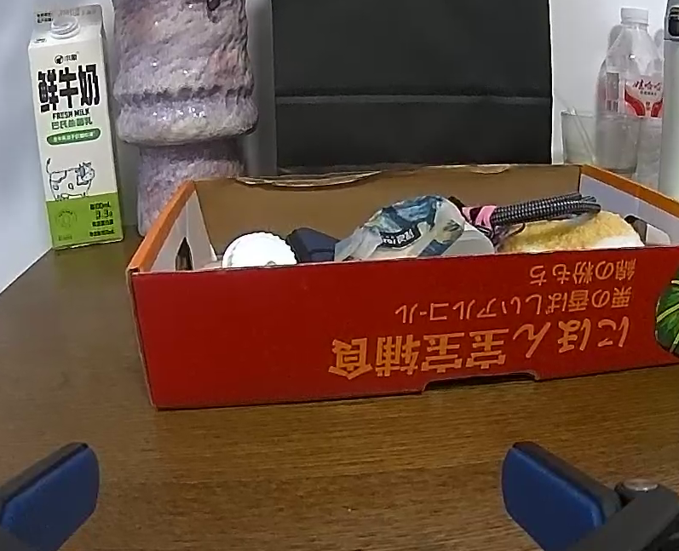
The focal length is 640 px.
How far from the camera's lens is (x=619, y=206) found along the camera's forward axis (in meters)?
0.448

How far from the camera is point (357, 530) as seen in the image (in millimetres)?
215

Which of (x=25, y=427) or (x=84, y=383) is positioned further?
(x=84, y=383)

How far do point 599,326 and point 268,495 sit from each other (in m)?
0.181

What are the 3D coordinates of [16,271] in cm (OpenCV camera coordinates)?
(-38.3, -0.7, 68.8)

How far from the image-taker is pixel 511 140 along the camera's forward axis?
1.836 ft

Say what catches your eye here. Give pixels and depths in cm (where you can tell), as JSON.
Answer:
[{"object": "white round lid", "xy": [259, 251]}, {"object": "black paper bag", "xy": [411, 28], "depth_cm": 53.3}, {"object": "shallow red cardboard box", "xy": [436, 335], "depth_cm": 29.0}, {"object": "milk carton", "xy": [76, 130], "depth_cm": 54.6}, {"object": "crumpled packet", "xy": [406, 230], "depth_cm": 31.7}]

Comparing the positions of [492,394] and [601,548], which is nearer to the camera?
[601,548]

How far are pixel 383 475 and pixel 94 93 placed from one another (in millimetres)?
457

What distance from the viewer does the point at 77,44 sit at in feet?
1.716

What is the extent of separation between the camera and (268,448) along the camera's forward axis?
264mm

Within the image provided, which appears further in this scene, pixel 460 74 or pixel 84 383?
pixel 460 74

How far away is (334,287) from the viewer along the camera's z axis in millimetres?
275

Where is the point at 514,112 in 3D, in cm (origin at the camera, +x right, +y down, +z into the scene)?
(16.0, -14.8, 55.1)

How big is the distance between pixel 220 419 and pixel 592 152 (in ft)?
1.516

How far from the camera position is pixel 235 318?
276mm

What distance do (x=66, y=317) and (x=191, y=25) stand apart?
0.875 feet

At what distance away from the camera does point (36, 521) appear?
10.6cm
